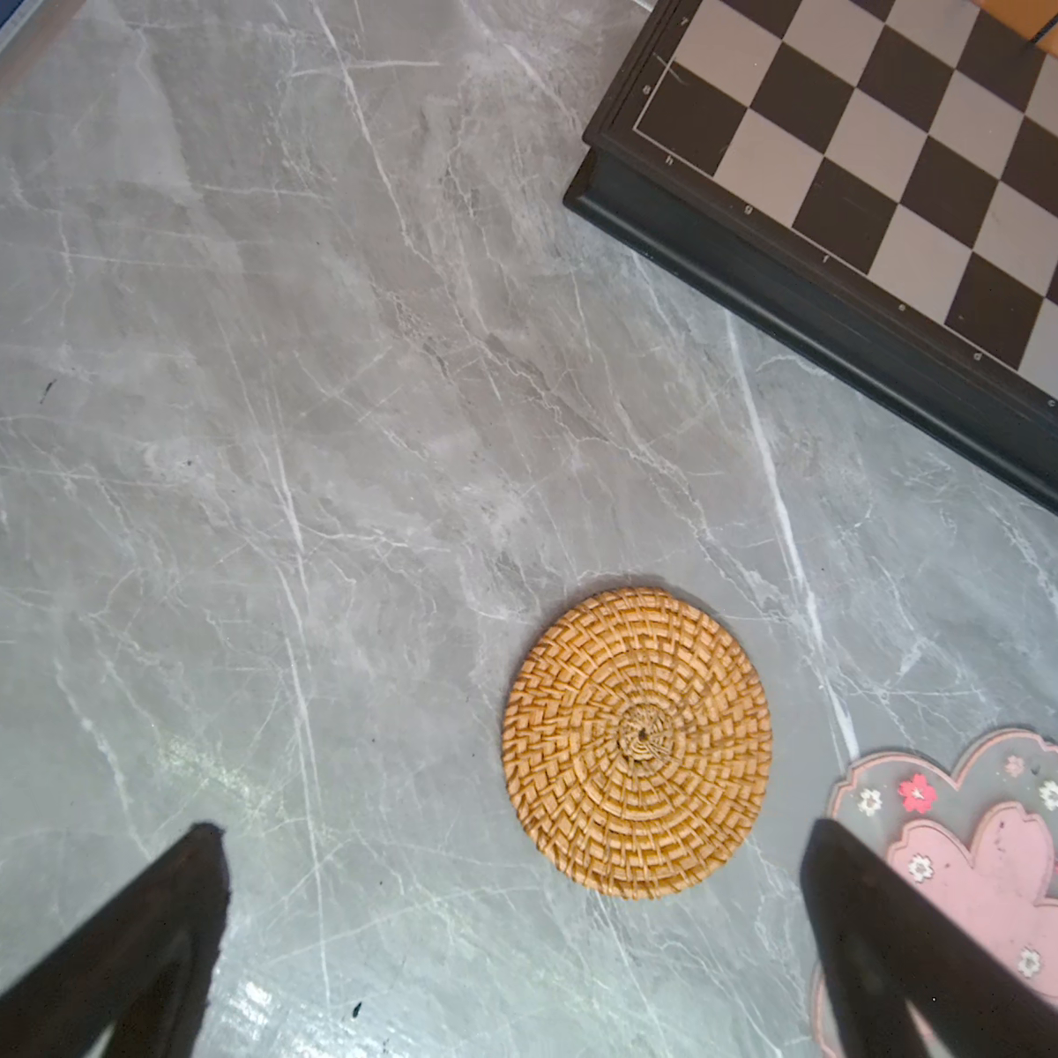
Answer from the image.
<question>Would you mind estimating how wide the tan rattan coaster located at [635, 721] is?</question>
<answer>Just about 10.7 centimeters.</answer>
